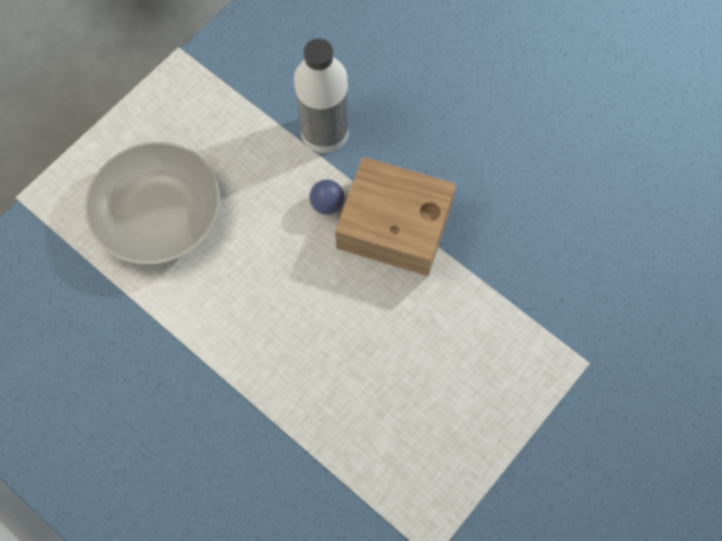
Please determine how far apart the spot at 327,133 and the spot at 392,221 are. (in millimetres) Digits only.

130

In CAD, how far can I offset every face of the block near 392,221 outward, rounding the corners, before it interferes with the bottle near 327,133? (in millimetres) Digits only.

45

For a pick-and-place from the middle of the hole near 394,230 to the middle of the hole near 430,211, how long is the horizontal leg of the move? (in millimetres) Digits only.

44

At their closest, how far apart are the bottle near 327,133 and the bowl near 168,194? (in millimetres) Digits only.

112

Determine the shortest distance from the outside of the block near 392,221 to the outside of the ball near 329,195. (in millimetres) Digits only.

7

